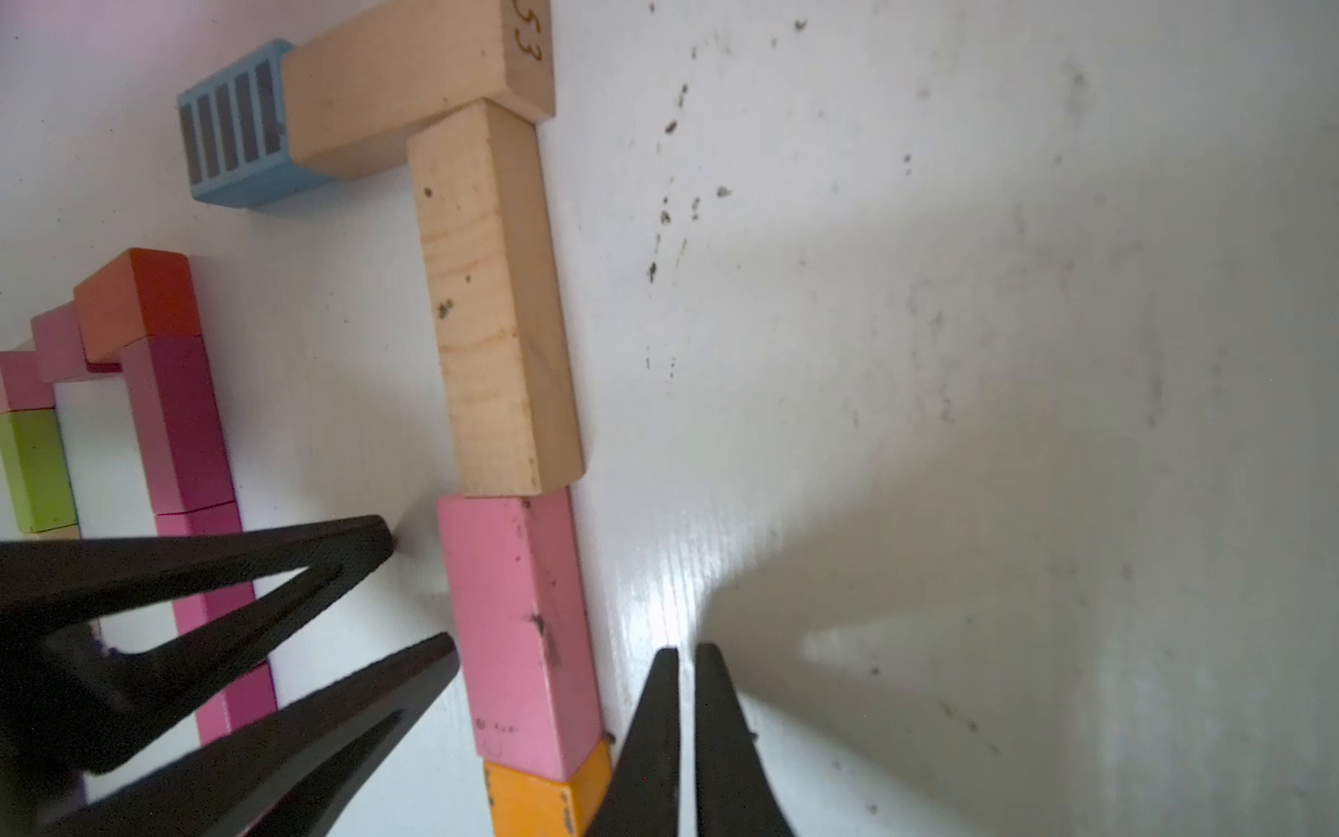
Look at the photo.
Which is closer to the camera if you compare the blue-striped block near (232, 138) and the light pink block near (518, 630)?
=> light pink block
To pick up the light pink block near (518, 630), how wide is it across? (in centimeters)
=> 3
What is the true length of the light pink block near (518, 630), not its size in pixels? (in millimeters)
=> 61
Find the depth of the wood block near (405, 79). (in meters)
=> 0.10
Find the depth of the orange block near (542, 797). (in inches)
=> 4
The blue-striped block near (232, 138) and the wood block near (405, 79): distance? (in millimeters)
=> 74
